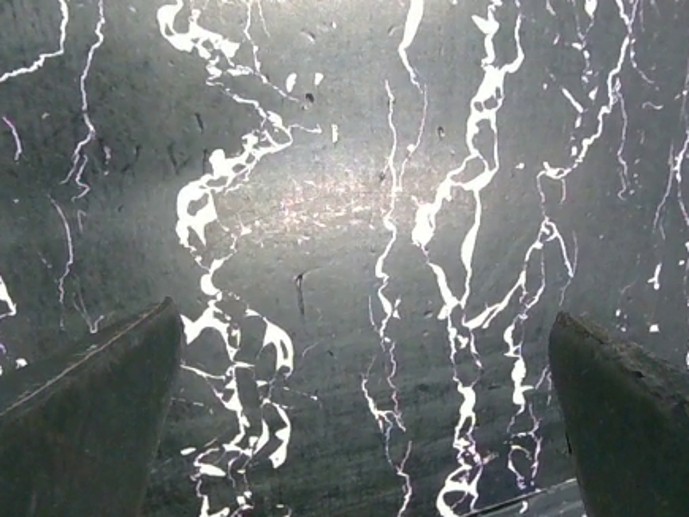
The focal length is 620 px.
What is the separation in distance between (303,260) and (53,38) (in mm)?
131

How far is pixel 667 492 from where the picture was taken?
8.7 centimetres

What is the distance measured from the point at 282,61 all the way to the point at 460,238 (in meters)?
0.12

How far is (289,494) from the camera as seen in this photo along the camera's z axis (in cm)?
32.0

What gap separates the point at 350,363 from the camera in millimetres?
307

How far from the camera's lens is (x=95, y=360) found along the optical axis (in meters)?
0.11

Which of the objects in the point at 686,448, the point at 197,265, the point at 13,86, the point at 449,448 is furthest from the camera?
the point at 449,448

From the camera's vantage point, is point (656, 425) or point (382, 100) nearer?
point (656, 425)

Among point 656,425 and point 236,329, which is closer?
point 656,425

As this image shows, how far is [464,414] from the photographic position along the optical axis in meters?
0.34

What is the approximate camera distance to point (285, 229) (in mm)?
273

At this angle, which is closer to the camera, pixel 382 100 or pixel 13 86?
pixel 13 86

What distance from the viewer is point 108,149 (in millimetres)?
239

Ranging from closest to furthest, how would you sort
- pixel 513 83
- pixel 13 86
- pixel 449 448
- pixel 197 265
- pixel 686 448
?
pixel 686 448 < pixel 13 86 < pixel 197 265 < pixel 513 83 < pixel 449 448

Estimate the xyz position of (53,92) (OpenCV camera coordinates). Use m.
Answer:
(-0.106, -0.060, 0.227)

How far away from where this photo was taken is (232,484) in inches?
12.08

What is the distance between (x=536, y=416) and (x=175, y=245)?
0.23 m

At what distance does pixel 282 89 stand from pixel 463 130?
0.09 m

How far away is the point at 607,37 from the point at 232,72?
18.3cm

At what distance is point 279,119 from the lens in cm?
25.6

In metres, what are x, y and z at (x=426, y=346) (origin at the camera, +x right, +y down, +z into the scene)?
(0.042, 0.045, 0.318)

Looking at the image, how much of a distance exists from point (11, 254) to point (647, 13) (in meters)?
0.31

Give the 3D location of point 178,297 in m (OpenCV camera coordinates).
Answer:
(-0.071, 0.016, 0.267)
